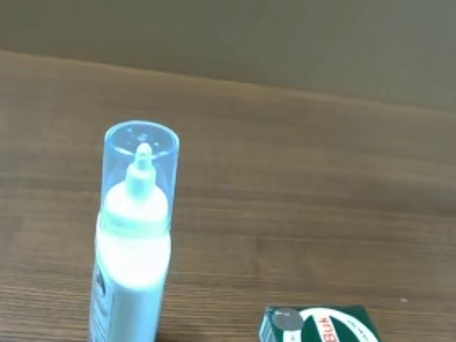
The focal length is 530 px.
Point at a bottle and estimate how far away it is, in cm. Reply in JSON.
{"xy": [140, 153], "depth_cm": 19.3}
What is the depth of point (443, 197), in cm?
49.4
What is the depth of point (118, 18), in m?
0.575
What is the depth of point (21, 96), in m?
0.501
